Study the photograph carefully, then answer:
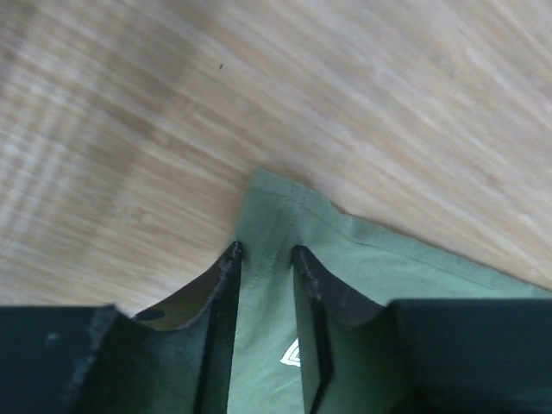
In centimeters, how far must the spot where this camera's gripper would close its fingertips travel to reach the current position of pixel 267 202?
2.1

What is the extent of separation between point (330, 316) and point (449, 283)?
0.483ft

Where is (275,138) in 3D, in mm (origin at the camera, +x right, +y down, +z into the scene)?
(-1, -30, 146)

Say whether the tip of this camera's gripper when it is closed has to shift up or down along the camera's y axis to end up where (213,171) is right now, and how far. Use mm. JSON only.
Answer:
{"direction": "up", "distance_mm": 34}

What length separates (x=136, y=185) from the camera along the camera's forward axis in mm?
139

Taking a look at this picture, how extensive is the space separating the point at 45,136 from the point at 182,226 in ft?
0.20

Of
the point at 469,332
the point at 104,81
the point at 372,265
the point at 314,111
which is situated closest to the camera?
the point at 469,332

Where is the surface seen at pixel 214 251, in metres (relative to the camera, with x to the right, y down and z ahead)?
(-0.029, 0.019, 0.155)

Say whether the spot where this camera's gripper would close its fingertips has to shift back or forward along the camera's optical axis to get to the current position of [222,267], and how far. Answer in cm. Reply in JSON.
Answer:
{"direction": "back", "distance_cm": 3.6}

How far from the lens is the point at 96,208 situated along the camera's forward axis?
0.453ft

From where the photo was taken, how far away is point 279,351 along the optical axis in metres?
0.17

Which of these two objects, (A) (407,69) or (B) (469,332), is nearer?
(B) (469,332)

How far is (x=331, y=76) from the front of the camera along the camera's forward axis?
5.64 inches

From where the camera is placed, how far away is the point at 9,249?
5.33 inches

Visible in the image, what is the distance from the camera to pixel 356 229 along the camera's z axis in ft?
0.54

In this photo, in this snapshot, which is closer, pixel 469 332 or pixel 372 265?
pixel 469 332

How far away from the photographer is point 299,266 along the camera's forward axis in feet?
0.39

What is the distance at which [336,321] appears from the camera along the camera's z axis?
0.217 feet

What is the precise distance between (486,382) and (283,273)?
13.4 centimetres

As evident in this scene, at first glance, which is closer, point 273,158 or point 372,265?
point 273,158

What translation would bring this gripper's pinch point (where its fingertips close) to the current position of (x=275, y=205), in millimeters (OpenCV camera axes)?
(3, -20, 1)

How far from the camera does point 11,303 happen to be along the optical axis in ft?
0.47

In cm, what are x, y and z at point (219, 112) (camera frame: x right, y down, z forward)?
(-2.3, -3.9, 13.8)

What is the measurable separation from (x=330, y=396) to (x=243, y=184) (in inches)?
3.85

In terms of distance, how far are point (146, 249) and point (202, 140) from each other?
2.12 inches

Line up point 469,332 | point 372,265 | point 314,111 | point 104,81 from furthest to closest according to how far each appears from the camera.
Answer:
1. point 372,265
2. point 314,111
3. point 104,81
4. point 469,332

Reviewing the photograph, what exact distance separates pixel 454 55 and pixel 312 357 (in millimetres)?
147
